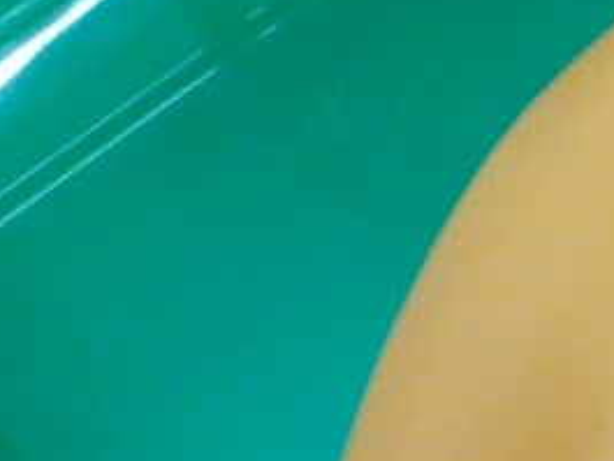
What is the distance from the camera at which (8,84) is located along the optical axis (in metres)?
0.341

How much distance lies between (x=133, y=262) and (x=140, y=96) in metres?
0.051

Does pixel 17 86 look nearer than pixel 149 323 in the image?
Yes

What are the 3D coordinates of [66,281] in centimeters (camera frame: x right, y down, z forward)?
(-7.2, 1.5, 44.2)

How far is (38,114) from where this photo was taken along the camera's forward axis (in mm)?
382

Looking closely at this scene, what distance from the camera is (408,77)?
429mm

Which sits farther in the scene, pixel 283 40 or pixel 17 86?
pixel 283 40

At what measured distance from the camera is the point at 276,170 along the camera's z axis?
435 millimetres

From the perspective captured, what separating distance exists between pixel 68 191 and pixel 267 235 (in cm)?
6.0

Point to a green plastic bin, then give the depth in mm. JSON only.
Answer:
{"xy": [84, 348], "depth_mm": 445}

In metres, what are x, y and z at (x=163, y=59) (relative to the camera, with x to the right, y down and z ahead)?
(-0.040, -0.049, 0.411)

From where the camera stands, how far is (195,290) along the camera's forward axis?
441mm

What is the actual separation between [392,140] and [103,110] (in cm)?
8.5

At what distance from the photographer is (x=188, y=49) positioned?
0.423m

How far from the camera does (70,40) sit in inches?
13.36

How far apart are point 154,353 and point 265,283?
0.131 ft

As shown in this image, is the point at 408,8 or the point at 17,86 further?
the point at 408,8

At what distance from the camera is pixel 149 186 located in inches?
17.22
